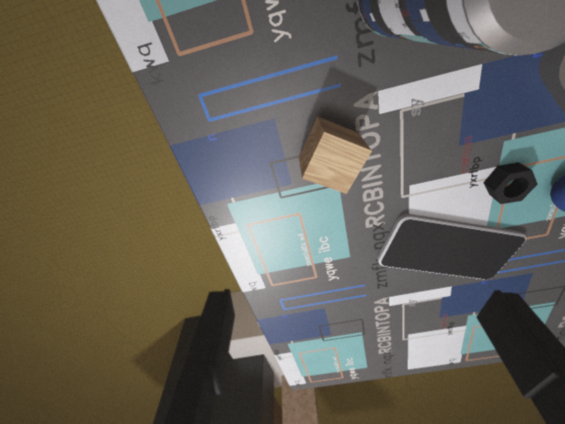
[INFO] tool tip to the nut located at 514,187: 26 cm
[INFO] fingertip-to-phone located at 448,246 lateral offset: right 15 cm
[INFO] end effector advance needed to reach the phone located at 448,246: 16 cm
[INFO] gripper nearer the cube located at 333,155 vs point 228,201: the cube located at 333,155
[INFO] fingers to point 388,213 forward along the tool axis: 17 cm
